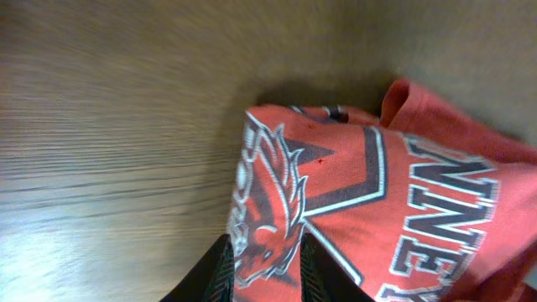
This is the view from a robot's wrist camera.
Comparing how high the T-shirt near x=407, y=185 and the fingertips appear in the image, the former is higher.
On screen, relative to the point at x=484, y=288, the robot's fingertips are higher.
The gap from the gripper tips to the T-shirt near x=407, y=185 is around 3.5 inches.
